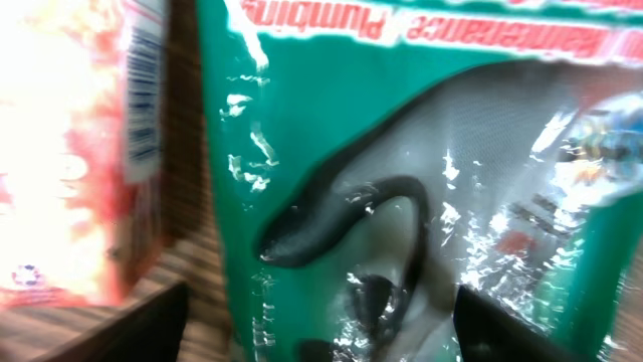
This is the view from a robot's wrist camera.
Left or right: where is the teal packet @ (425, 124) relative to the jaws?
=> right
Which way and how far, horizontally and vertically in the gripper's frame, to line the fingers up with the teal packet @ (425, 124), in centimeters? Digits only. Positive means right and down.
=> 2.9, -4.9
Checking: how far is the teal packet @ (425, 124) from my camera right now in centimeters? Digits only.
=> 8.7
